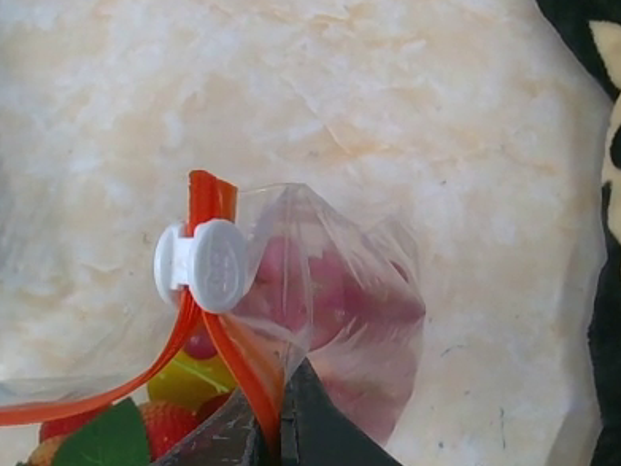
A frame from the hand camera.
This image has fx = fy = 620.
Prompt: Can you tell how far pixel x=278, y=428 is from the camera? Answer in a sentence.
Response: Pixel x=278, y=428 sits 3.7 inches from the camera.

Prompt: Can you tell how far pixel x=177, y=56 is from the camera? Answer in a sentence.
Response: Pixel x=177, y=56 sits 17.2 inches from the camera.

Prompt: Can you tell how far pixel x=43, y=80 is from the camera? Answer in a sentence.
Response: Pixel x=43, y=80 sits 17.1 inches from the camera.

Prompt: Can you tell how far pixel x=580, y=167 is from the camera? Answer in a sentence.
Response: Pixel x=580, y=167 sits 16.2 inches from the camera.

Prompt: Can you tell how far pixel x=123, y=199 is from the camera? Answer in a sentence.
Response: Pixel x=123, y=199 sits 16.2 inches from the camera.

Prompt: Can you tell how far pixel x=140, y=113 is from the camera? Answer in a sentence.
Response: Pixel x=140, y=113 sits 16.8 inches from the camera.

